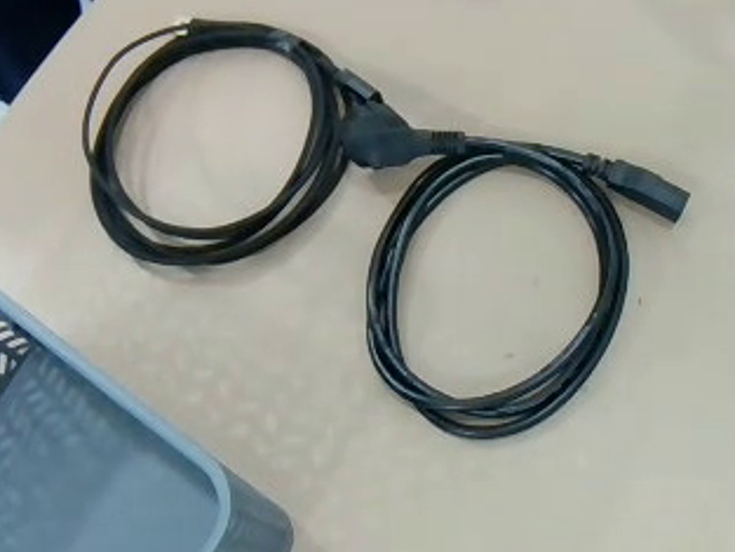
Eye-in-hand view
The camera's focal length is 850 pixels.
how far the spot at <651, 393> from the spot at <672, 365>
(Unit: centimetres)
Estimated: 1.9 cm.
Would the spot at <243, 494> be farther from the viewpoint than the spot at <651, 393>?
no
Estimate how far from the lens the spot at <423, 278> is. (Unit: centimetres)
The camera is 46.1 cm from the spot at <423, 278>.
The spot at <717, 496> is how far from the camera (centimetres)?
I'd estimate 39.1 cm.
What's the depth to the spot at <146, 27> (centimetres)?
Around 56.5 cm.
Is the spot at <482, 513> at less than 90 cm from the camera?
yes
What's the depth of the spot at <672, 365> in this frame (centimetres)?
Approximately 41.9 cm.
